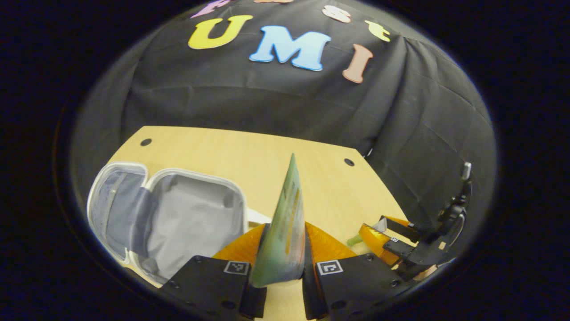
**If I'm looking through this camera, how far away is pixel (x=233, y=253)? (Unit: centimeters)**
About 6.3 cm

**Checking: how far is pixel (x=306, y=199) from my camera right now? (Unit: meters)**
About 0.354 m

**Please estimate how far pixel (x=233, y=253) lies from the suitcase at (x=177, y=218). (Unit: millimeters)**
About 264 mm

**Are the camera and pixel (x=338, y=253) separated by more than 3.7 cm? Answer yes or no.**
Yes

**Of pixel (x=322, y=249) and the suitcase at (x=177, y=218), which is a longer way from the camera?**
The suitcase at (x=177, y=218)

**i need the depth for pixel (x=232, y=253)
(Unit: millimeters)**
About 64 mm

